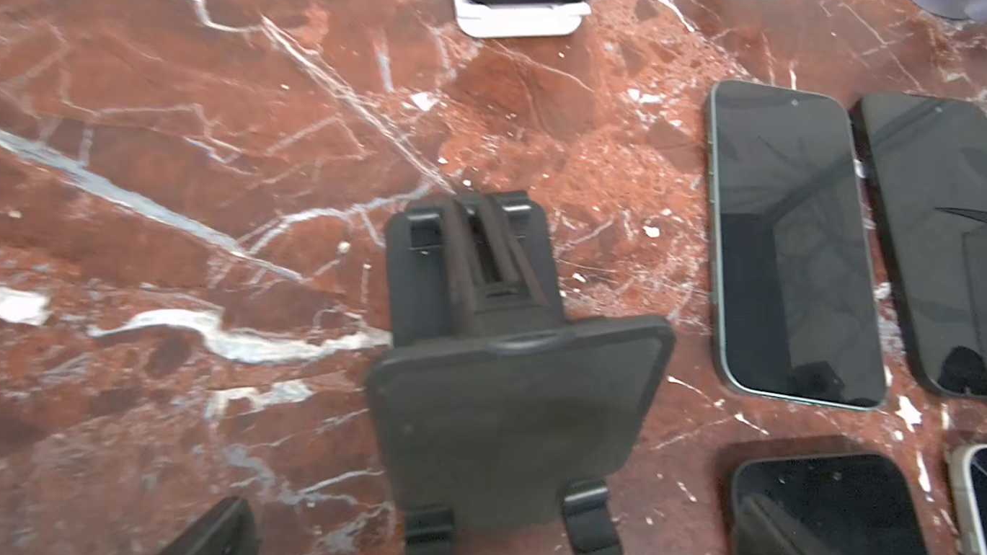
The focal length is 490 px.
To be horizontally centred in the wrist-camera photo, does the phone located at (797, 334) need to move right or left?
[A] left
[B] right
A
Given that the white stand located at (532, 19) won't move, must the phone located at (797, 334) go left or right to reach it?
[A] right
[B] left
B
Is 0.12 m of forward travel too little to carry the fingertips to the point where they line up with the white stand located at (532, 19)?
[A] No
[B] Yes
B
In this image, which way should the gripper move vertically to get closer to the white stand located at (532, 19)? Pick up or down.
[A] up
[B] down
A
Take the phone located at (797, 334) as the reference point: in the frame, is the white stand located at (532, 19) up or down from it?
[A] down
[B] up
B
